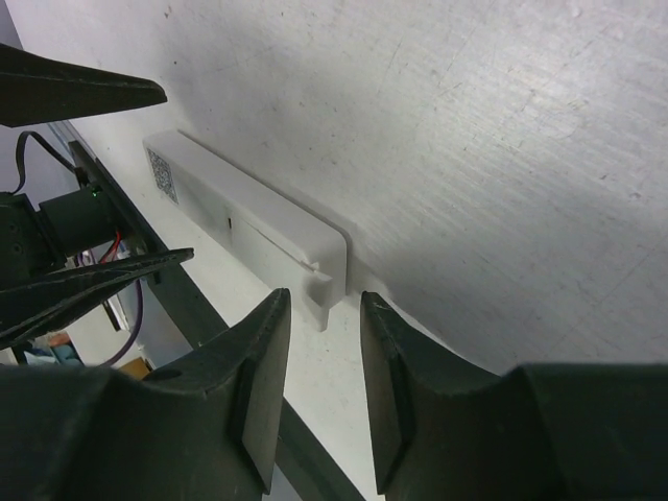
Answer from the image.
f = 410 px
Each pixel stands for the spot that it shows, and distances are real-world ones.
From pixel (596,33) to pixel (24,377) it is 98 mm.
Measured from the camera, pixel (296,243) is 149 mm away.
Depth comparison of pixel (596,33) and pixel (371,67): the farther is pixel (371,67).
